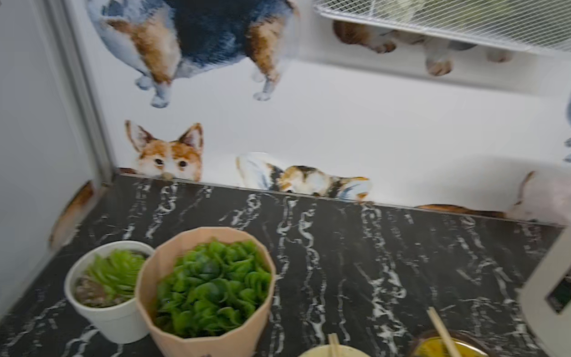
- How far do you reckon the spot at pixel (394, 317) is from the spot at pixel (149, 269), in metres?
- 0.328 metres.
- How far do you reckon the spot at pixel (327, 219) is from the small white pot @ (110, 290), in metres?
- 0.366 metres.
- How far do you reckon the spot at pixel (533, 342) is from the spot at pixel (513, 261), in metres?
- 0.159 metres.
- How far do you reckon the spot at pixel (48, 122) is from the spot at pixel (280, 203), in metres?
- 0.389 metres.
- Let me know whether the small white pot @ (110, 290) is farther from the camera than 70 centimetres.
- No.
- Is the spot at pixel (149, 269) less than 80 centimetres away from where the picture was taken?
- Yes.
